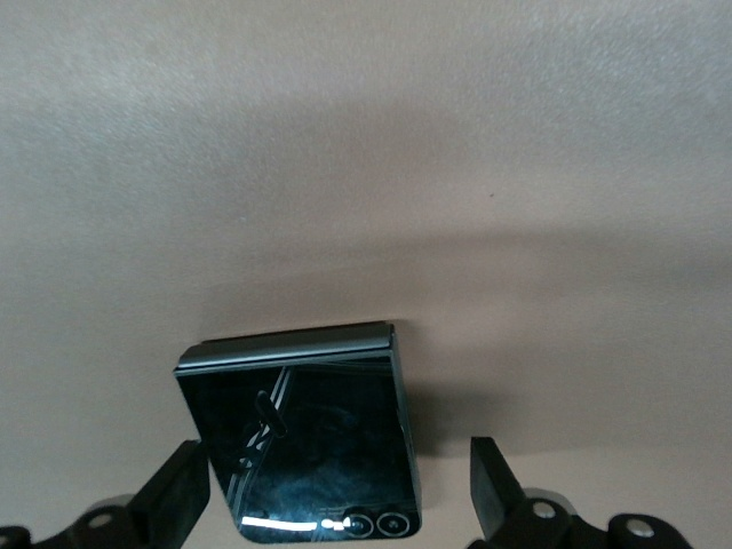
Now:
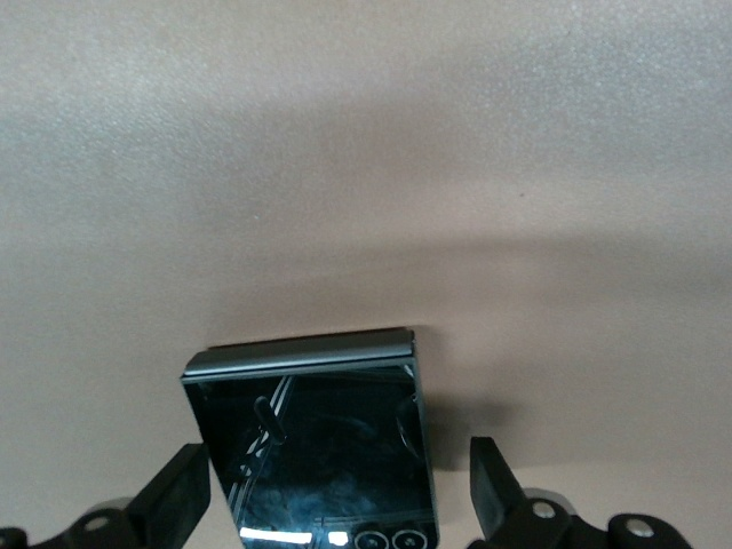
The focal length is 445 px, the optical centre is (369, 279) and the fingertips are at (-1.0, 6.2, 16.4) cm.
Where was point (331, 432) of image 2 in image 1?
[317, 420]
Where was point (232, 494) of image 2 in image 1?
[232, 485]
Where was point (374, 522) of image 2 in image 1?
[360, 506]
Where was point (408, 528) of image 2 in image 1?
[392, 511]
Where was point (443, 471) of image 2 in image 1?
[425, 458]
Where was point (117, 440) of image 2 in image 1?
[118, 430]
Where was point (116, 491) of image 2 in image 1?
[118, 478]
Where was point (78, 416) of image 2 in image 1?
[80, 407]
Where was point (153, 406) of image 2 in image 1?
[151, 398]
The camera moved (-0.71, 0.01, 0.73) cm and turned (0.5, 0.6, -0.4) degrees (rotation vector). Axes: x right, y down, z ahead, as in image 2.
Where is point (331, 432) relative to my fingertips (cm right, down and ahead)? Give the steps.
In image 1: (317, 420)
Lens distortion: small
With the camera's turn undone = (317, 420) rotated by (-0.5, -0.6, 0.4) degrees = (311, 424)
Disparity in x = 311 - 331 = -20 px
Pixels from centre = 311 - 369 = -58 px
Depth = (focal length * move right - pixels from centre * move ahead) / disparity = (445 * (-0.71) - (-58) * 0.73) / (-20) = (-315.95 - (-42.34)) / (-20) = -273.61 / (-20) = 13.7 cm
Right of the camera = (x - centre x) * depth / focal length = (331 - 369) * 13.7 / 445 = -1.2 cm
Down from the camera = (y - centre y) * depth / focal length = (432 - 279) * 13.7 / 445 = 4.7 cm
Offset = (right, down, depth) - fingertips = (-1.2, 4.7, 13.7) - (-1.0, 6.2, 16.4) = (-0.2, -1.5, -2.7) cm
Between the fingers? maybe
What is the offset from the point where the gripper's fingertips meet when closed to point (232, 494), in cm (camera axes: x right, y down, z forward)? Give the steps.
In image 1: (232, 485)
Lens distortion: small, but the parallax is too slight for a reliable depth
Estimated depth ≈ 14.4 cm
Right of the camera = (x - centre x) * depth / focal length = (232 - 369) * 14.4 / 445 = -4.4 cm
Down from the camera = (y - centre y) * depth / focal length = (494 - 279) * 14.4 / 445 = 7.0 cm
Offset = (right, down, depth) - fingertips = (-4.4, 7.0, 14.4) - (-1.0, 6.2, 16.4) = (-3.4, 0.8, -2.0) cm
Between the fingers? maybe
